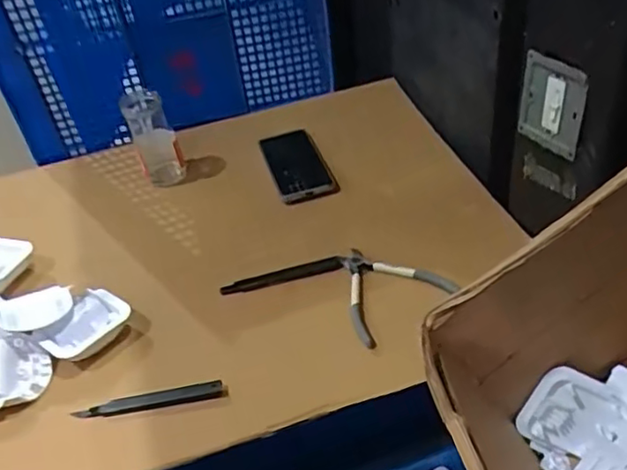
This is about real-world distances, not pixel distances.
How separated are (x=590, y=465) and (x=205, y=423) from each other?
378 millimetres

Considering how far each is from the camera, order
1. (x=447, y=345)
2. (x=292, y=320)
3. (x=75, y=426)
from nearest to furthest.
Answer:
(x=447, y=345) → (x=75, y=426) → (x=292, y=320)

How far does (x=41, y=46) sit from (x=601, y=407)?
1.101 m

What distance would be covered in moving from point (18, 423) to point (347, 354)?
32.7 centimetres

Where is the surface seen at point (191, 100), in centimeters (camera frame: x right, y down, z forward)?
(-22.1, -24.2, 115.5)

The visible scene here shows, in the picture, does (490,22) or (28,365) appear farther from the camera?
(490,22)

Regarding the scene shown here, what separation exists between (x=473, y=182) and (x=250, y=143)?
0.326 m

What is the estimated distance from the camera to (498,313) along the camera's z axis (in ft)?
1.723

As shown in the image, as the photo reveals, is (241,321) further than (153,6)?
No

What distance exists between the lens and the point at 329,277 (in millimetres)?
711

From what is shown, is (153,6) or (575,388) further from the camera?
(153,6)

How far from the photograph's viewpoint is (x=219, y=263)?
0.744m

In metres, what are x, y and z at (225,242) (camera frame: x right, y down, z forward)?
(-0.108, 0.011, 0.763)

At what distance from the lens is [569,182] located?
602mm

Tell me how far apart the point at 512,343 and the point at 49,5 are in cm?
90.1

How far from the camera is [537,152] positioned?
0.632m

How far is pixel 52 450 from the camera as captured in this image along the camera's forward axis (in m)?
0.567

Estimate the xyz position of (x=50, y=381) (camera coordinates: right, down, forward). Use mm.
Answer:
(-268, 150, 630)

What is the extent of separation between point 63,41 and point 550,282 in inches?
39.54

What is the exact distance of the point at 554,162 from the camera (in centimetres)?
61.4

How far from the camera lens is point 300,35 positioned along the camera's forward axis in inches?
37.49

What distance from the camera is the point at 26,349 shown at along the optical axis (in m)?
0.639

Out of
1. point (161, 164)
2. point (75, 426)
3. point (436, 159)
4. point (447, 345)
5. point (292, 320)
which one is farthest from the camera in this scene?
point (161, 164)
